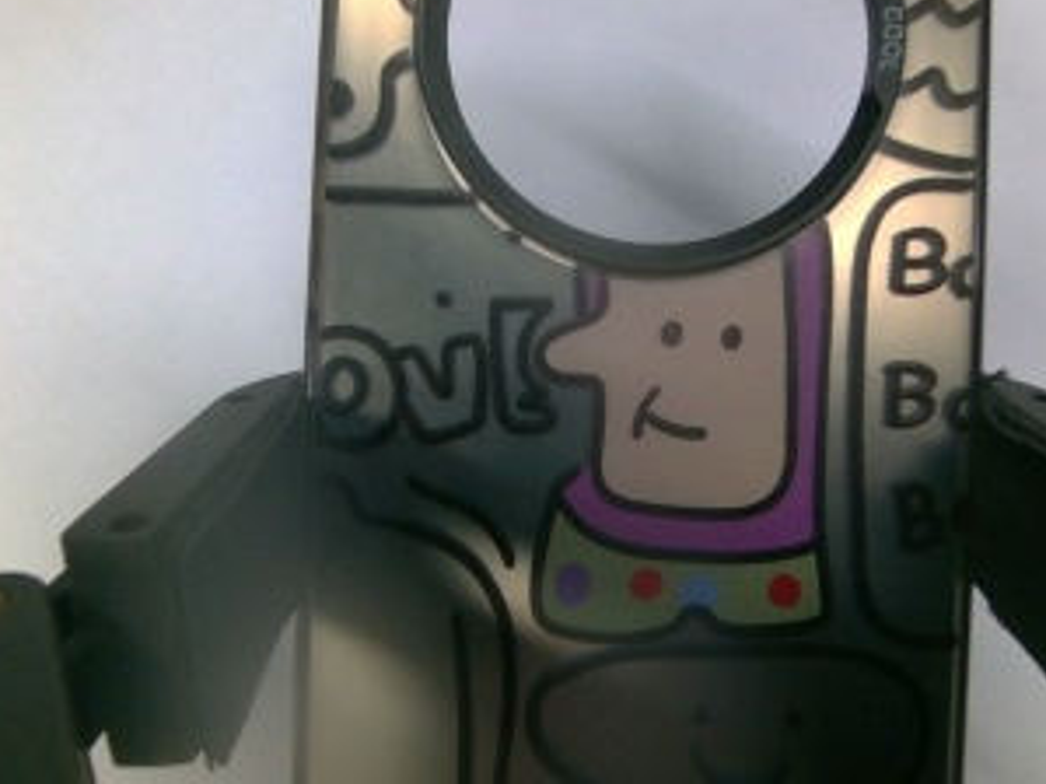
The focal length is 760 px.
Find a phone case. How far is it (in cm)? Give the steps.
Location: (641, 589)
Edge pixels: (309, 355), (973, 372)
Span in pixels = √((973 − 309)² + (372 − 355)²) = 664 px
True span ≈ 6.8 cm
Depth = focal length × true span ÷ span in pixels = 760 × 6.8 ÷ 664 = 7.8 cm
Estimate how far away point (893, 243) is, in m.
0.076
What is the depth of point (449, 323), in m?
0.077
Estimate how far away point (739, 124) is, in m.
0.151
